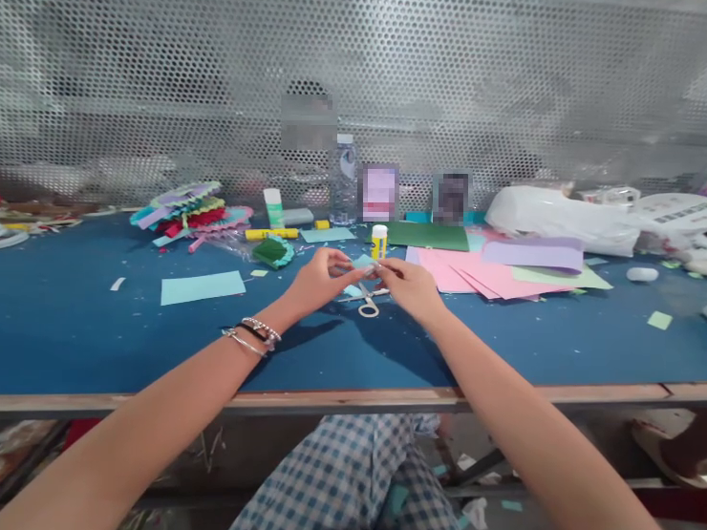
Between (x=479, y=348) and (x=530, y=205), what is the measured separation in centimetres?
46.1

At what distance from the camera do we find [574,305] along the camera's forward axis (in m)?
0.435

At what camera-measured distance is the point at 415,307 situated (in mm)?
326

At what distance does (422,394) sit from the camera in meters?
0.287

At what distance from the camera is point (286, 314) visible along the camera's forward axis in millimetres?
320

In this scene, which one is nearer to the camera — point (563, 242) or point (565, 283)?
point (565, 283)

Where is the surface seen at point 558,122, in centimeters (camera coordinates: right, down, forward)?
(42.6, -38.8, 64.1)

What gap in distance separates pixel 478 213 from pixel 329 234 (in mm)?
392

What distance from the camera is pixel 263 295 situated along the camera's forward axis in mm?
437

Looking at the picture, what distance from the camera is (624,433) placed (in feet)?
3.280

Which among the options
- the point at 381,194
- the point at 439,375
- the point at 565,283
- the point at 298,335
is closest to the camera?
the point at 439,375

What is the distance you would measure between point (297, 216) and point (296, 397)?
1.746ft

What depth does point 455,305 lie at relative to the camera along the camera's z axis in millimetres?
429

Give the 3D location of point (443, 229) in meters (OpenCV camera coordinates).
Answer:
(0.209, -0.105, 0.693)

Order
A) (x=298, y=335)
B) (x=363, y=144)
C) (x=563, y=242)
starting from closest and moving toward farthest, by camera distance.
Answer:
(x=298, y=335), (x=563, y=242), (x=363, y=144)

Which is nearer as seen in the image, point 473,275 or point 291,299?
point 291,299

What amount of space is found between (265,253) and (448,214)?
45.4 centimetres

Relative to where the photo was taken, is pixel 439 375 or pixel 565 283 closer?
pixel 439 375

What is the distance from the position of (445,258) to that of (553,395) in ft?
1.111

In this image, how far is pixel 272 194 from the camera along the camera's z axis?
61.2cm

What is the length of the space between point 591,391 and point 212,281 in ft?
1.710

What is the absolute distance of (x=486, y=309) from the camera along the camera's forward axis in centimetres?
42.2

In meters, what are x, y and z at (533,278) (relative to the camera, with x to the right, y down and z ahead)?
(0.301, 0.031, 0.489)
